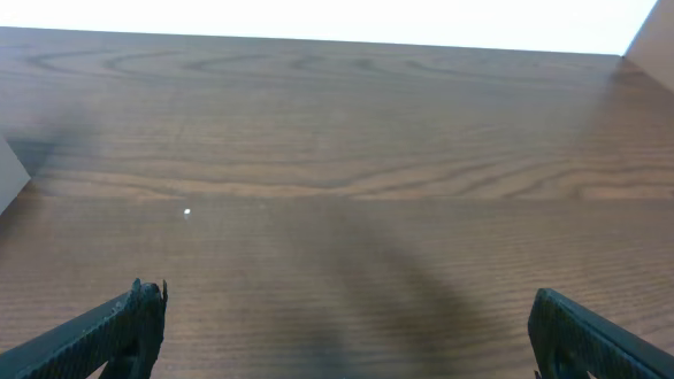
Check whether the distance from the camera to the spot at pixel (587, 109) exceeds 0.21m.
Yes.
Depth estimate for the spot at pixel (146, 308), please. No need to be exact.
Roughly 9cm.
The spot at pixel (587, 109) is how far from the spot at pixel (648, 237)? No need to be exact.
Roughly 22cm.
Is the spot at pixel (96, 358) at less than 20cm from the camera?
Yes.
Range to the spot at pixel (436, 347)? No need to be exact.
Roughly 24cm.
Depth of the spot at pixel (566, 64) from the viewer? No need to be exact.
Roughly 57cm.
